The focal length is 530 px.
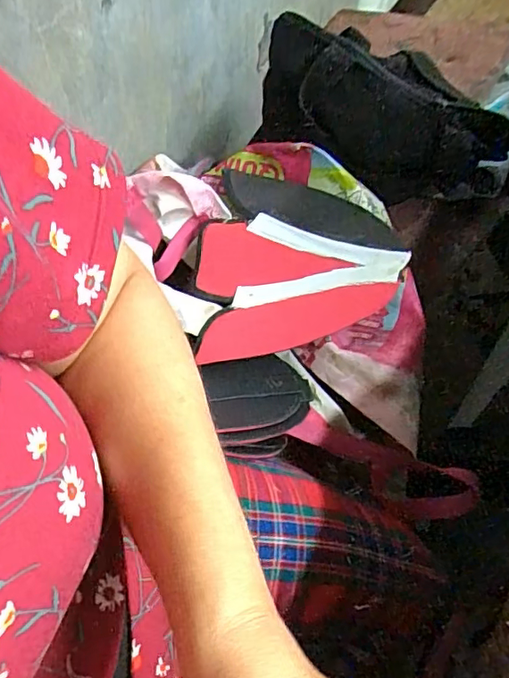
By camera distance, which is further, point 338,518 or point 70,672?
point 338,518

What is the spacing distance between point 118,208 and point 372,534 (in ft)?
1.213

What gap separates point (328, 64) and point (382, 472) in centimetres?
41.5

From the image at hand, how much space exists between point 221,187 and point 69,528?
1.628ft

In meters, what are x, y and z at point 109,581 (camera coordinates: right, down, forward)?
(-0.077, 0.129, 0.266)

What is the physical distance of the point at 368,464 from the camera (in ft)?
1.778

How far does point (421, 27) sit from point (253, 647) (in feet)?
2.994

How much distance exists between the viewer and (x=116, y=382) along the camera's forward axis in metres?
0.251

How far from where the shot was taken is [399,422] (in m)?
0.524

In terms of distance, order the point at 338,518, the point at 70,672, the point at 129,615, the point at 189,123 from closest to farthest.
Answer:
the point at 70,672 < the point at 129,615 < the point at 338,518 < the point at 189,123

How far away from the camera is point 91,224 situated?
221 millimetres

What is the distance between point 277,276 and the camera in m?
0.566

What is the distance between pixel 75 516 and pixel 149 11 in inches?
18.90

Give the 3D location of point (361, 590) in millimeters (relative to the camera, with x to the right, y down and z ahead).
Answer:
(91, 215, 444)

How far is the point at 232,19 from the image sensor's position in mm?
632

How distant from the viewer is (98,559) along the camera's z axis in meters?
0.263

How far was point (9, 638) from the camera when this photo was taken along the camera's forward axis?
0.595ft

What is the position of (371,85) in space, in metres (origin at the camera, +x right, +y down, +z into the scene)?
(0.118, -0.256, 0.580)

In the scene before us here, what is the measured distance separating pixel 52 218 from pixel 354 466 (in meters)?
0.421

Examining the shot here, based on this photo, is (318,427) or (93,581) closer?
(93,581)

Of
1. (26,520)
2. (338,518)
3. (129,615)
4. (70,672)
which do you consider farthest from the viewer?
(338,518)

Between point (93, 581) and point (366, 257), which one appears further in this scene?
point (366, 257)

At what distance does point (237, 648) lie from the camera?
17.6cm
